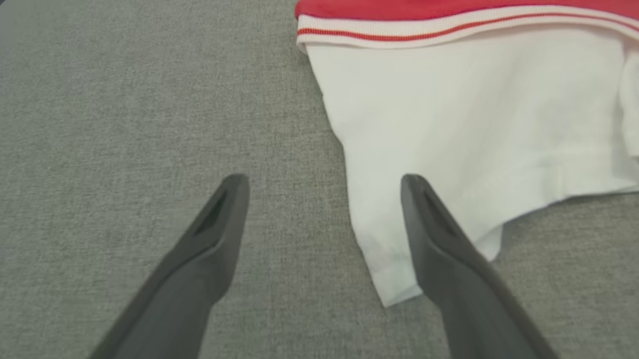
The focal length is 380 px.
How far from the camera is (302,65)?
7.32 inches

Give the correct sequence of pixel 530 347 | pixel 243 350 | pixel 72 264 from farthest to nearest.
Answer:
pixel 72 264
pixel 243 350
pixel 530 347

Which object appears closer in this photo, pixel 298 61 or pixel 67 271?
pixel 67 271

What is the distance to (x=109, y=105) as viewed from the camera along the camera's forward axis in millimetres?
191

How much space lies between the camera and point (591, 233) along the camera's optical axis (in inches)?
5.16

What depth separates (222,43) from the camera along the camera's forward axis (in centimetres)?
20.4

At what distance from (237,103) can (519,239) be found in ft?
0.427

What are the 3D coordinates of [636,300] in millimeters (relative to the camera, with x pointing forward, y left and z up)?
(121, -100, -38)

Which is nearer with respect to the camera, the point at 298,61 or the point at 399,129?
the point at 399,129

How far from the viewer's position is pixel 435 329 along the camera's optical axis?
0.124 meters

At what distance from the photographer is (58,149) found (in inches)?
7.09

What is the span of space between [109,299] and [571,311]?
0.517 feet

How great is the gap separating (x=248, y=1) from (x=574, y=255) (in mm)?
208

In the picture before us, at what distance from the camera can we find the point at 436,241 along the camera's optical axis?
8.2 cm

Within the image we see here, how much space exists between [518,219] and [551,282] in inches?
0.89

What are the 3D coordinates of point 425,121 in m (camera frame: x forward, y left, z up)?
(0.155, -0.043, 0.024)

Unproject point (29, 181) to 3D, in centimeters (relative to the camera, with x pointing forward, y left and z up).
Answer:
(17.2, 13.6, -0.1)

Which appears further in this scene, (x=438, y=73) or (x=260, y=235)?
(x=438, y=73)

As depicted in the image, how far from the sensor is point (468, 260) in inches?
3.02

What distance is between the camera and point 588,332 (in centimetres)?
11.8

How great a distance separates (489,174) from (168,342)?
0.106m

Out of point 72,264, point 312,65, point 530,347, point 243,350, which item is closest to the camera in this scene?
point 530,347

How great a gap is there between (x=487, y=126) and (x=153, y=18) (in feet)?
0.669
